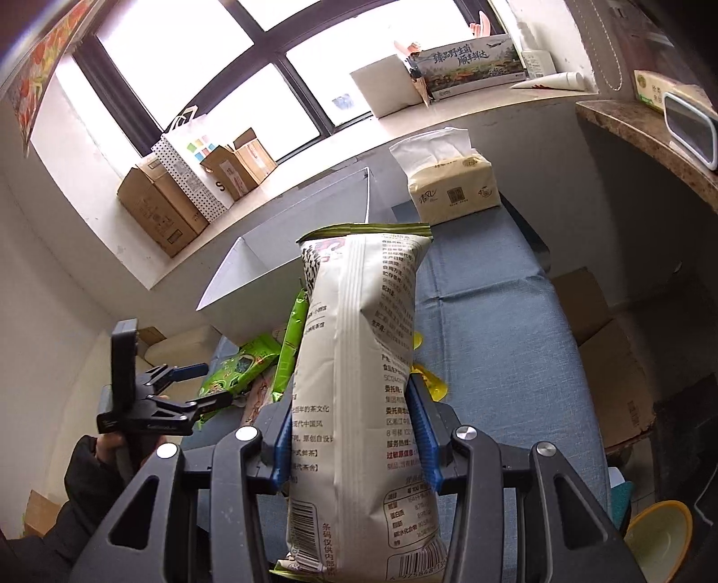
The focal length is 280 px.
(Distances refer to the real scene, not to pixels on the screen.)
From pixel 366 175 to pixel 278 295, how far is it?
24.4cm

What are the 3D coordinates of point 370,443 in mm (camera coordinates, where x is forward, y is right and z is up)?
(82, 5, -43)

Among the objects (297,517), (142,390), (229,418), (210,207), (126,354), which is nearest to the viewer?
(297,517)

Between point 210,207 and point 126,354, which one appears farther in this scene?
point 210,207

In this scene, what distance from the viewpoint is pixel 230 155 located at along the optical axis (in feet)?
2.50

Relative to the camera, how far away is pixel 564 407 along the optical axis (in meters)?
0.17

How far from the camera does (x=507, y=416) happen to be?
0.642 feet

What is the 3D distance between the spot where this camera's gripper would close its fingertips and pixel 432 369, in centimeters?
15.7

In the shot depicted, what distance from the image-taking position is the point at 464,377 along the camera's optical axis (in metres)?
0.24

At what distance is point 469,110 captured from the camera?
1.264 ft

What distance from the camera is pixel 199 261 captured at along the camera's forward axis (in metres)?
0.71

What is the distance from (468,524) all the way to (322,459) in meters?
0.05

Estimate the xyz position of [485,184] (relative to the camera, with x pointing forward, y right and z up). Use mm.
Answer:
(346, 195, 188)

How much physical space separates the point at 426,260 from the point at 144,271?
1.04 metres

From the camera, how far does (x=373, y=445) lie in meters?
0.08

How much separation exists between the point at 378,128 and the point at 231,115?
2.431 feet

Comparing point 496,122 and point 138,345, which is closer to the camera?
point 496,122

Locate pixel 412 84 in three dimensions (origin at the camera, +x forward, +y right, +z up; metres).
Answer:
(0.591, 0.170, 0.662)

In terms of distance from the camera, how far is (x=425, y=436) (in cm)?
7.9

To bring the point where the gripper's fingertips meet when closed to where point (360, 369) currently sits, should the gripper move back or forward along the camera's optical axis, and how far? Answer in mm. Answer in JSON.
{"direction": "back", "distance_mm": 33}

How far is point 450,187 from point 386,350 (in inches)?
13.63

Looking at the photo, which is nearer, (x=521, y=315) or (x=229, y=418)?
(x=521, y=315)

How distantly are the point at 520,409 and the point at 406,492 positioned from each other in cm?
17.1

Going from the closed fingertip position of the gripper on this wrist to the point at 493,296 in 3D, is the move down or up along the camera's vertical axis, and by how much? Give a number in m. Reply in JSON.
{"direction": "up", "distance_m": 0.052}

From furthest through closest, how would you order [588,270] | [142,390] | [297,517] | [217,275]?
[588,270], [217,275], [142,390], [297,517]

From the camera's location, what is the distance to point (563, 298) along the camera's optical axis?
55.9cm

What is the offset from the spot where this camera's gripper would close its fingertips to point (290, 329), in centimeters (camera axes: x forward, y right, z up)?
(13.6, -6.3, 1.8)
